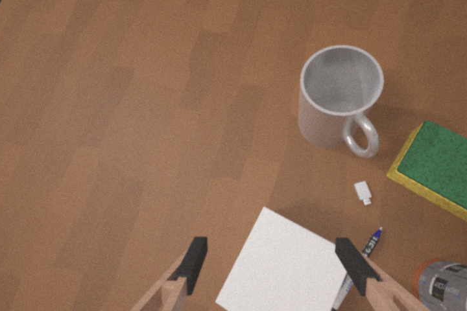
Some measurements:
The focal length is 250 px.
Along the tool's pointing axis, how far past the tip is the plug? Roughly is fine. Answer: ~16 cm
Is the closest approach of the TCP's axis to the box at pixel (x=283, y=269) within 4 cm? Answer: no
In the image seen by the wrist camera, must the arm shift upward or downward to aim at the pen? Answer: down
Does the mug lie closer than 10 cm to the tips of the claw? Answer: no
How far vertically does the sponge at pixel (x=460, y=175) sit from the gripper's forward line, in the gripper's own frame? Roughly is fine. Answer: up by 1 cm
Up or down, going by the wrist camera, to point the end effector at point (x=69, y=155)? Answer: up
How far should the end effector advance along its axis to be level with the sponge at pixel (x=460, y=175)? Roughly is fine. Answer: ~12 cm
